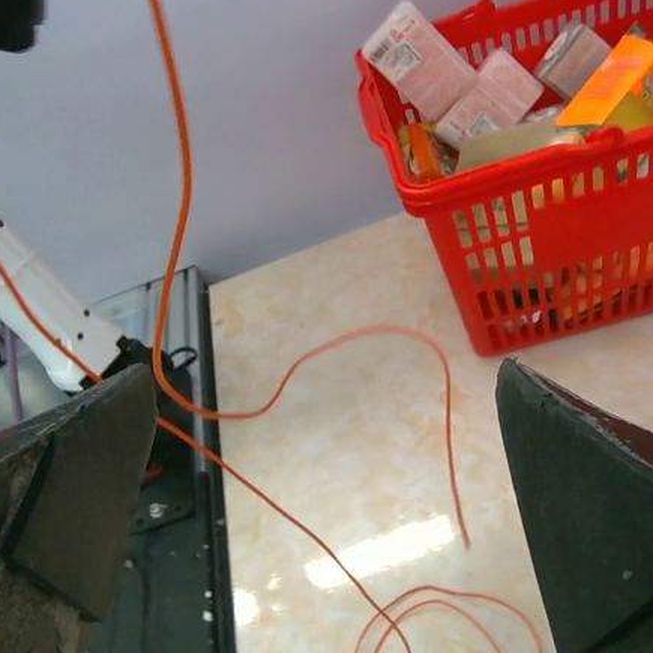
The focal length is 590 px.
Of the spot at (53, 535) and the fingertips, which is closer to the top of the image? The fingertips are closer to the top edge than the spot at (53, 535).
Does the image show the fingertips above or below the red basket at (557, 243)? The fingertips appear below the red basket at (557, 243) in the image.
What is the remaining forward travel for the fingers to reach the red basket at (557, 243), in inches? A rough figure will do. Approximately 10 in.
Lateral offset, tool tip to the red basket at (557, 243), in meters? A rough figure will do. 0.18 m to the right, roughly.
